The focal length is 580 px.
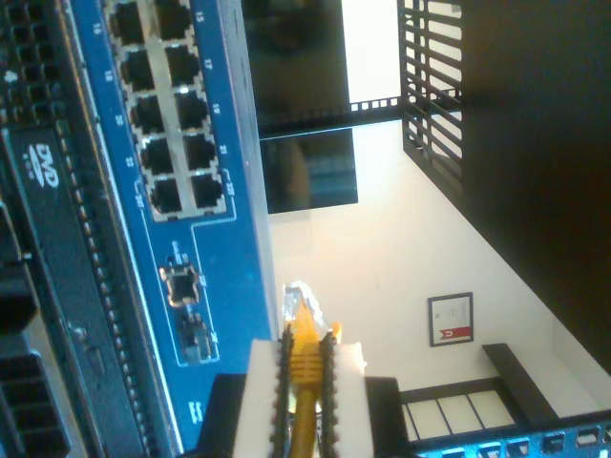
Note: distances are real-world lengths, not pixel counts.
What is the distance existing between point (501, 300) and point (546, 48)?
3186 mm

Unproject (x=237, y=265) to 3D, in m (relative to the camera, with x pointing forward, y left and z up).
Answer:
(0.214, 0.028, -0.014)

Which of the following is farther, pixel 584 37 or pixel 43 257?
pixel 584 37

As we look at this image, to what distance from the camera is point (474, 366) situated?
3.404 meters

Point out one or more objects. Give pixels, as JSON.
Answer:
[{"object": "clear plug", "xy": [300, 303]}, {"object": "yellow cable", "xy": [304, 359]}]

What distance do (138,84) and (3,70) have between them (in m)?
0.038

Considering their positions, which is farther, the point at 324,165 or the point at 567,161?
the point at 324,165

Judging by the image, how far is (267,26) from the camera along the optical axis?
2.531m

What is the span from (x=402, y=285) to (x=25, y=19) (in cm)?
308.4

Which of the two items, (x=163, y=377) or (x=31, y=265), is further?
(x=163, y=377)

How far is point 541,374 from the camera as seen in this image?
336.9 cm

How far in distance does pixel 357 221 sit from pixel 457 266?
64.5 cm

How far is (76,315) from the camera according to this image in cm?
20.2

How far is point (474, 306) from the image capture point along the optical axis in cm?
328.9

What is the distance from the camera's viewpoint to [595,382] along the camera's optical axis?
3.099m

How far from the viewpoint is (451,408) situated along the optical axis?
327.4cm

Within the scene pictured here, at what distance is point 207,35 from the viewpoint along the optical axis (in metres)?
0.183

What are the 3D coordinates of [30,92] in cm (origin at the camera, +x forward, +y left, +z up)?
(17.3, 8.4, 4.0)
